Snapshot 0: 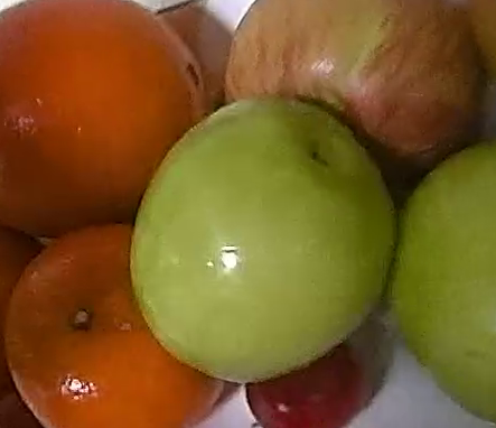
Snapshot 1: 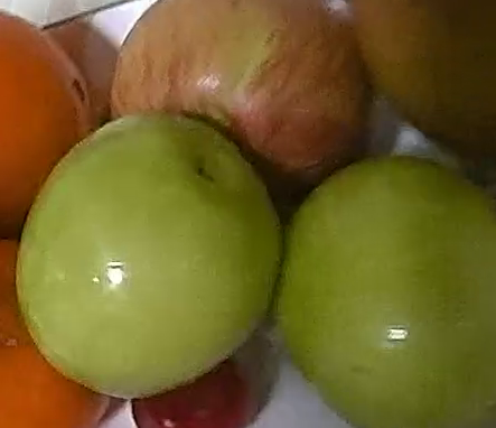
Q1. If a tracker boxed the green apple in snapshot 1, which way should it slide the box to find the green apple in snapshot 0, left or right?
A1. right

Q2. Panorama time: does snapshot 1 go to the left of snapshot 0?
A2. no

